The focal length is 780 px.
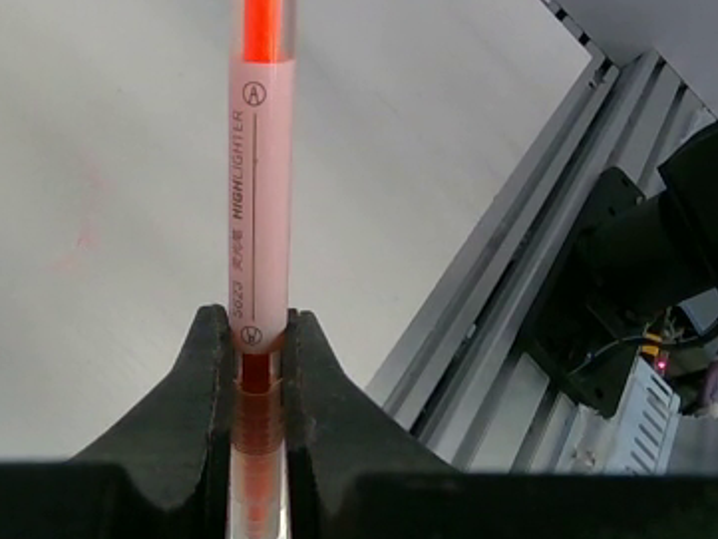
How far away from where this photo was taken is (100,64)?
0.35 meters

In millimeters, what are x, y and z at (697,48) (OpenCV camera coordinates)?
(296, -195, 703)

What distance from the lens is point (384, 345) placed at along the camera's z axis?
381mm

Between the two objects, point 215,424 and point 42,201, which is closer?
point 215,424

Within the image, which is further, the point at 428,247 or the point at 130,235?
the point at 428,247

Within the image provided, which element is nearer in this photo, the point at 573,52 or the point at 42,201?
the point at 42,201

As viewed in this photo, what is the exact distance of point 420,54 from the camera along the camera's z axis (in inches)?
19.89

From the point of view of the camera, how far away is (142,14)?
378 millimetres

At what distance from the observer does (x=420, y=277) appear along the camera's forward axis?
41.7 centimetres

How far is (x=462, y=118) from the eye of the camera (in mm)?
502

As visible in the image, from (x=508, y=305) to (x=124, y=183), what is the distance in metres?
0.23

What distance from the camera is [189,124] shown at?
367 millimetres

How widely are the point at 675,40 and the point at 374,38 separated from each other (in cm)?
35.6

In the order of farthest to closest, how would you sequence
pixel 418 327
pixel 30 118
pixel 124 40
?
1. pixel 418 327
2. pixel 124 40
3. pixel 30 118

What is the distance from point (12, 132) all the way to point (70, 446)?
0.13 metres

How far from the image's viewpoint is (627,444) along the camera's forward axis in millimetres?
453

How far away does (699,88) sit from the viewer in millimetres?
723

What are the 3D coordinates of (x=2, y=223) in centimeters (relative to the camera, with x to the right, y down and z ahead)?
(-13.9, -1.8, 29.0)

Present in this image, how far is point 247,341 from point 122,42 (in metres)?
0.28

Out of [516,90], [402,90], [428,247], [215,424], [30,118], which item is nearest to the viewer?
[215,424]

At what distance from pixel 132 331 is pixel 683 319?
399 millimetres

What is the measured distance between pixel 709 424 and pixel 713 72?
350 mm

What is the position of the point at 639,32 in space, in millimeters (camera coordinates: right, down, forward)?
(250, -214, 713)
